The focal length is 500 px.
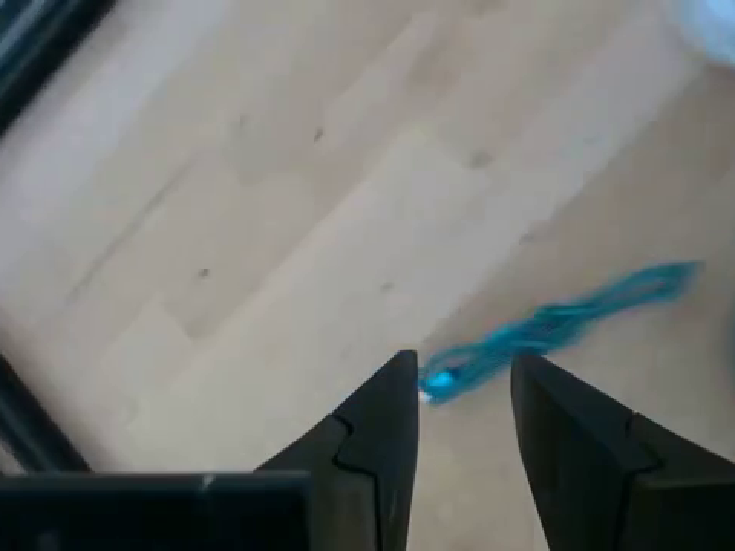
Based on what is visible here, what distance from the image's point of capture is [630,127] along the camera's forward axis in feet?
0.88

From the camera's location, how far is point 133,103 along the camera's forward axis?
0.35 meters

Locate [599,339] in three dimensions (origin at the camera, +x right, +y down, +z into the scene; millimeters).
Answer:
(132, 36, 268)

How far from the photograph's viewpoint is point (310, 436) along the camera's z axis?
6.9 cm

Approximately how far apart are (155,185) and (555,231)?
0.860 ft

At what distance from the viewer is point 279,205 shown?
1.062 ft

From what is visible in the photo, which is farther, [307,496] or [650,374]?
[650,374]

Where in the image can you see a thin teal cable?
(558, 325)

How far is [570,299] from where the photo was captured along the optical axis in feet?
0.90

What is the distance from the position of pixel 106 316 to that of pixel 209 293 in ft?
0.26

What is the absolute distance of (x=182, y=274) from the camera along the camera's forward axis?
1.119 ft

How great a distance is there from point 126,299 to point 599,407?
1.123 feet

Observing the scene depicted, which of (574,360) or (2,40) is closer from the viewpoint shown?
(574,360)

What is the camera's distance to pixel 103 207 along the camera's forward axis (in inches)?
14.13

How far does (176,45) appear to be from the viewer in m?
0.35

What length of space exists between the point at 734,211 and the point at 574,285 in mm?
94

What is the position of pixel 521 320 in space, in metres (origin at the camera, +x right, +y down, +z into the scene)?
(0.090, 0.026, 0.280)

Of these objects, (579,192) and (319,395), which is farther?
(319,395)
